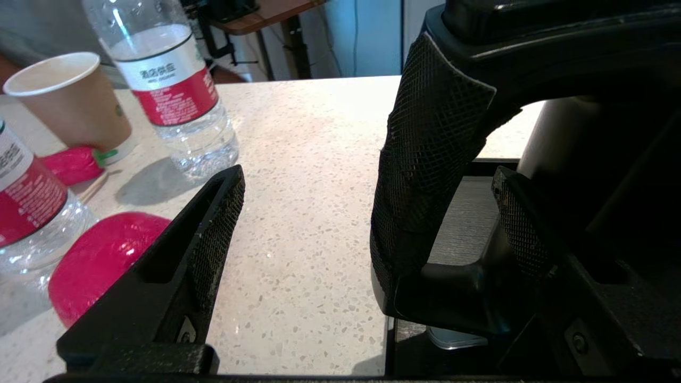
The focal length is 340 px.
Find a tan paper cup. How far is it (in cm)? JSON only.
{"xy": [69, 99], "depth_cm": 30.7}
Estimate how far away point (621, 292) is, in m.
0.072
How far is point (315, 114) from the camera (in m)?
0.392
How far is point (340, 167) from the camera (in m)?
0.321
